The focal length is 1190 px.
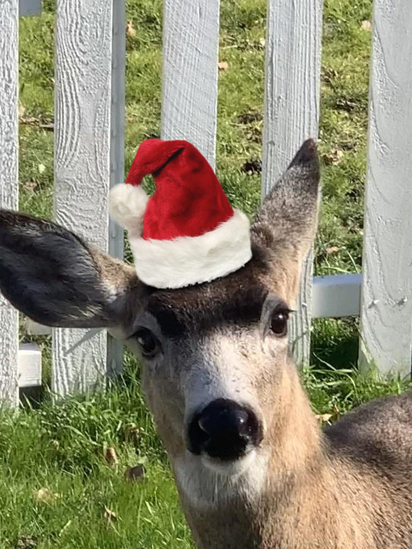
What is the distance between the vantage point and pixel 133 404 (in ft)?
14.8

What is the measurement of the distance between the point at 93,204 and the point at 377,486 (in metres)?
1.83

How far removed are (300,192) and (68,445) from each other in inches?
67.0

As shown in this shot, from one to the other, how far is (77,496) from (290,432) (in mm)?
1565

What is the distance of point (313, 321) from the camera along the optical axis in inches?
195

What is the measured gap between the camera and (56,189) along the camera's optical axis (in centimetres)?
434

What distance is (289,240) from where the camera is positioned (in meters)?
2.96

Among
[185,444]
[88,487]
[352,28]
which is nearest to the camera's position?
[185,444]

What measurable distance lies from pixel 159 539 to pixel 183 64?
66.1 inches

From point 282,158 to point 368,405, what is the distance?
1.21 metres

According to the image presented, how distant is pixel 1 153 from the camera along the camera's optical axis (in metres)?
4.25

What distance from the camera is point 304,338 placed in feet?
15.3

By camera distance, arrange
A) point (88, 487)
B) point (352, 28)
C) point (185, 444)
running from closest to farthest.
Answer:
point (185, 444), point (88, 487), point (352, 28)

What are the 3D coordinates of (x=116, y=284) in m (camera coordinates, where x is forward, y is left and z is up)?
(2.93, 0.22, -0.03)

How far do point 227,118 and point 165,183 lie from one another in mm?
3962

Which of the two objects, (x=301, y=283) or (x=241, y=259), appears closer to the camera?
(x=241, y=259)

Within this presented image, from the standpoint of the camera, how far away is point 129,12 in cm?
770

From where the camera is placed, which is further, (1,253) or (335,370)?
(335,370)

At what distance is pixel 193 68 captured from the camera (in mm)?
4309

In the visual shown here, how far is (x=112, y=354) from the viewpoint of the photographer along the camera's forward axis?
4.59 meters

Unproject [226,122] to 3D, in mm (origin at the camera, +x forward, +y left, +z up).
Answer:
(6574, -114, 842)

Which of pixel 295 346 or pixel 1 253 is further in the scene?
pixel 295 346

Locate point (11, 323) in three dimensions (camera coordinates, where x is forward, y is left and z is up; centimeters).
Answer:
(436, 71, -18)
